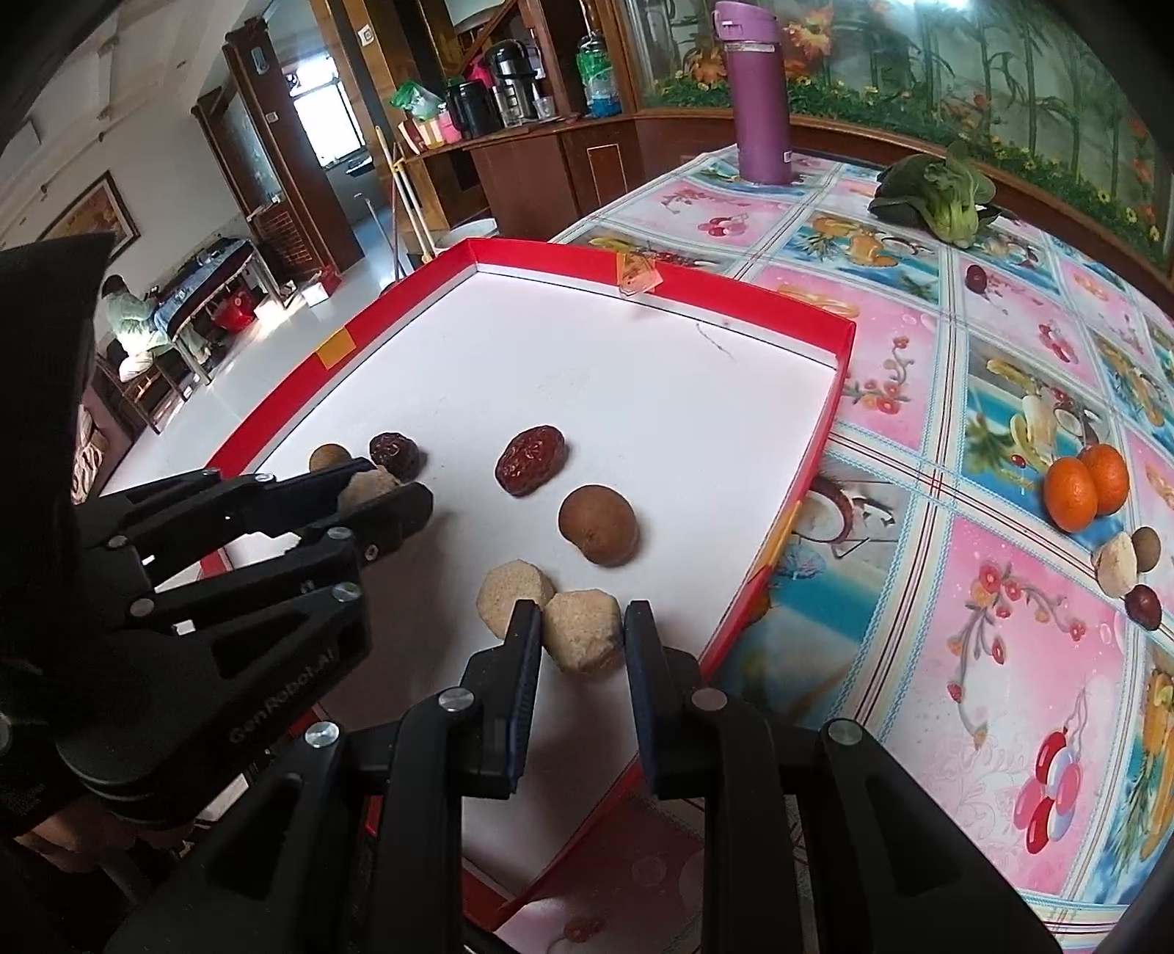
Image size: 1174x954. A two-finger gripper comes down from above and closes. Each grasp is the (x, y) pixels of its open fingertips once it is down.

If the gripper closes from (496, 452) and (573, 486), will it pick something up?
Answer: Yes

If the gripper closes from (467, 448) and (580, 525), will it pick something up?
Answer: No

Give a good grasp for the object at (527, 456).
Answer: [[500, 447], [570, 492]]

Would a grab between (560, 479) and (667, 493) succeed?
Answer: No

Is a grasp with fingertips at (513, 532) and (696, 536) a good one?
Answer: Yes

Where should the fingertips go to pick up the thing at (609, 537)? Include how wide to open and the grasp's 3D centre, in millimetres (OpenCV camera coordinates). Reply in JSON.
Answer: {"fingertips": [[535, 554], [668, 521]], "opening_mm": 47, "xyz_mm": [7, 14, 152]}

